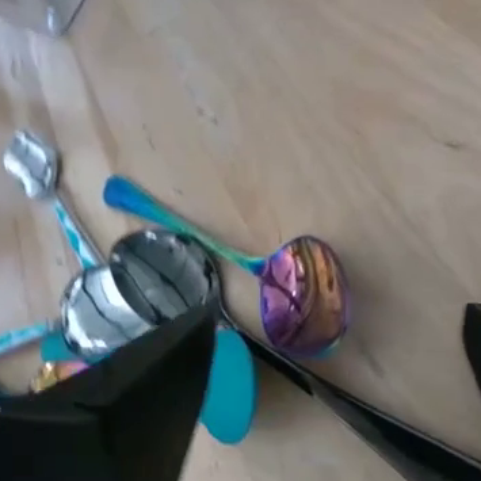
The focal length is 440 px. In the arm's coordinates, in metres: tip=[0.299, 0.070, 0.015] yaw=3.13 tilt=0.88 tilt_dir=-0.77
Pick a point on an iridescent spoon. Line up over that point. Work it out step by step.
Iridescent spoon: at (304, 290)
Where the gripper would land: (380, 321)
Gap right in the image ≈ -0.012 m
Gap up in the image ≈ 0.008 m
Image right, in the arm's axes = (cos(yaw), sin(yaw)) = (cos(3.13), sin(3.13)) = (-1.000, 0.012)
Image up, in the arm's axes = (-sin(yaw), cos(yaw)) = (-0.012, -1.000)
Move = gap right × image right + gap up × image up = -0.012 × (-1.000, 0.012) + 0.008 × (-0.012, -1.000) = (0.012, -0.008) m
New position = tip + move = (0.299, 0.070) + (0.012, -0.008) = (0.311, 0.062) m
Distance to move = √(0.012² + (-0.008)²) = 0.014 m
Lined up to begin with (within 0.02 m)? 0.014 < 0.02, so yes
